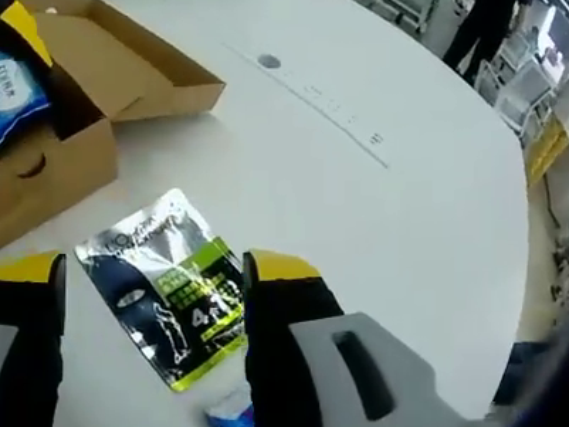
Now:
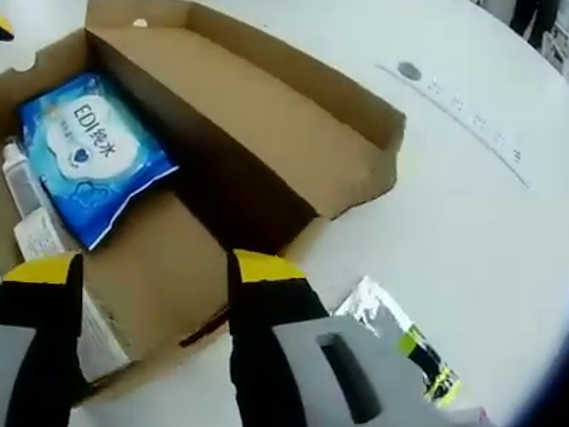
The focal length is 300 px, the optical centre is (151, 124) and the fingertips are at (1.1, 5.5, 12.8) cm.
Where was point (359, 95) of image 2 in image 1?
[173, 54]
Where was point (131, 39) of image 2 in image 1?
[41, 21]
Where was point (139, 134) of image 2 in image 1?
[32, 84]
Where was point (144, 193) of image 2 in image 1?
[27, 119]
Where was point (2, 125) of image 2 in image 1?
out of view
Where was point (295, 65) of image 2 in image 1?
[138, 37]
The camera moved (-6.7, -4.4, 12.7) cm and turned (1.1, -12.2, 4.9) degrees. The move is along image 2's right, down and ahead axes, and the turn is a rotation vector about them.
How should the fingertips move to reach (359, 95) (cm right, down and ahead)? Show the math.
In image 1: (173, 54)
Lens distortion: too large to triangulate
Depth ≈ 22.1 cm
Right of the camera ≈ 18.7 cm
Down from the camera ≈ -2.6 cm
Offset = (right, down, depth) - fingertips = (18.7, -2.6, 22.1) - (1.1, 5.5, 12.8) = (17.6, -8.1, 9.3) cm
Would closing now pinch that exact spot? no
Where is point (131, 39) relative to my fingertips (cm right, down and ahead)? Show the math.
In image 1: (41, 21)
Lens distortion: too large to triangulate
Depth ≈ 31.5 cm
Right of the camera ≈ -2.2 cm
Down from the camera ≈ -9.3 cm
Offset = (right, down, depth) - fingertips = (-2.2, -9.3, 31.5) - (1.1, 5.5, 12.8) = (-3.3, -14.8, 18.7) cm
Would closing now pinch that exact spot? no
